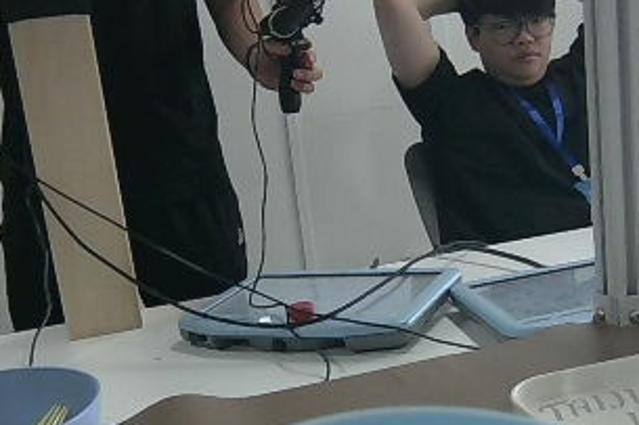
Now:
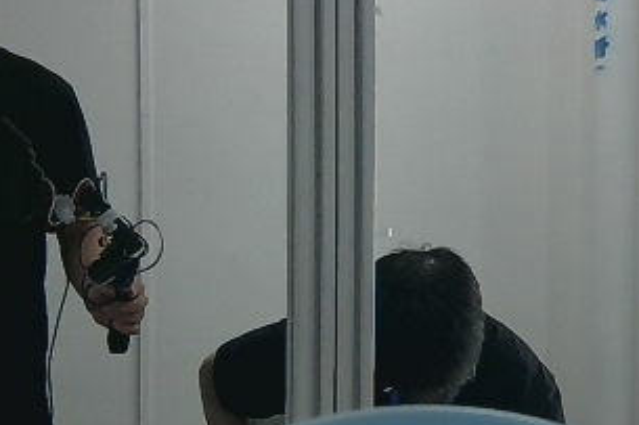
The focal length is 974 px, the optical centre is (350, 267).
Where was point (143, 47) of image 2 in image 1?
out of view
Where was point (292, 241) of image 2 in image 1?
out of view
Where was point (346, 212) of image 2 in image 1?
out of view
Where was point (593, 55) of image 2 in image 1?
out of view
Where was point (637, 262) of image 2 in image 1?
out of view
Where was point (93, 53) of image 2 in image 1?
out of view
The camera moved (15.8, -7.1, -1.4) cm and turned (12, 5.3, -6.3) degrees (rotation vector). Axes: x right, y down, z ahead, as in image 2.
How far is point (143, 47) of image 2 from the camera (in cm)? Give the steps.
In image 1: out of view, so can't triangulate
Depth ≈ 250.3 cm
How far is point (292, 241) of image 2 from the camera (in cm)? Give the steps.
In image 1: out of view, so can't triangulate
Depth ≈ 70.7 cm
